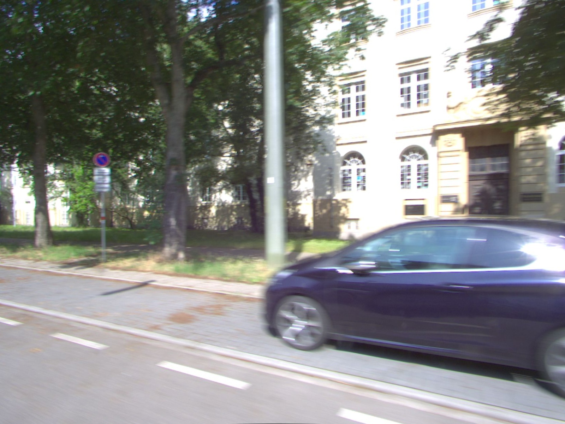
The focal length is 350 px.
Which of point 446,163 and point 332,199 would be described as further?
point 332,199

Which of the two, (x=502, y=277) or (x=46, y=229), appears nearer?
(x=502, y=277)

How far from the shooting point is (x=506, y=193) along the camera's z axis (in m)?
16.7

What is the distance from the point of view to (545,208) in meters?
15.4

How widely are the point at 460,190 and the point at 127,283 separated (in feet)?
50.5

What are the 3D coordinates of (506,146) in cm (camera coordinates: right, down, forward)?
(1065, -299, 1682)

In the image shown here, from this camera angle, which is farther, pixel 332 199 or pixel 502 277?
pixel 332 199

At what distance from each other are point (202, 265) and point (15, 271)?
5471 mm

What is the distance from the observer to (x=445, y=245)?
11.1 feet

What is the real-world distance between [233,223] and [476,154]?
2049 cm

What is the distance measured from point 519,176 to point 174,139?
49.1 ft

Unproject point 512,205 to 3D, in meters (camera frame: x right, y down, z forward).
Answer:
(10.75, -0.31, 16.45)

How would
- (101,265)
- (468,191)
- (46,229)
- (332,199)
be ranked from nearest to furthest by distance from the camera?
(101,265) → (46,229) → (468,191) → (332,199)

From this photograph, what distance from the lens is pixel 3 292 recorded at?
7.05 m

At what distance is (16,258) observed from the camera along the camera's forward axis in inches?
473

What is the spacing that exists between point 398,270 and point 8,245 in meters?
18.6

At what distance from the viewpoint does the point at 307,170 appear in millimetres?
28348

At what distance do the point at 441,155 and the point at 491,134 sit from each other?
237 cm

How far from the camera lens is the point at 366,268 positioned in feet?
11.6

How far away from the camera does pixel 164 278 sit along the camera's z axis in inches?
316

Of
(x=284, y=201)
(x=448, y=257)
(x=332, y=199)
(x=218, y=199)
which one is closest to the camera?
(x=448, y=257)

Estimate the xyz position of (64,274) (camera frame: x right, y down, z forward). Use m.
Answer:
(-5.74, 1.59, 8.95)

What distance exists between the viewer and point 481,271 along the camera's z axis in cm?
316
